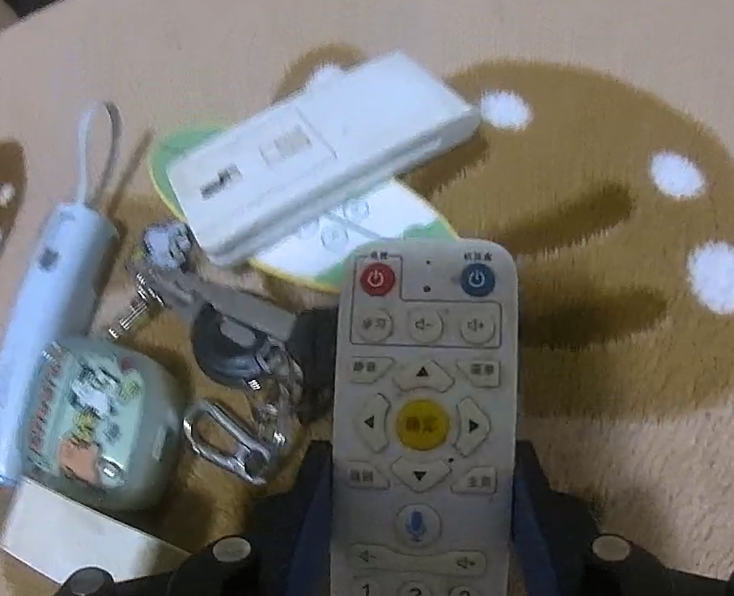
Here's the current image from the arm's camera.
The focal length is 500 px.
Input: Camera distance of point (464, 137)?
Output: 17.2 cm
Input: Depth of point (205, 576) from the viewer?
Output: 6.8 cm
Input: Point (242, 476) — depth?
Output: 14.2 cm
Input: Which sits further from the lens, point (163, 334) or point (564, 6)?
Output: Point (564, 6)
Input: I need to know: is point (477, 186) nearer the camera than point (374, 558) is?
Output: No
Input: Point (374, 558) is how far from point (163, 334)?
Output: 10.8 cm
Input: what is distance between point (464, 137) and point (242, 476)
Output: 13.7 cm
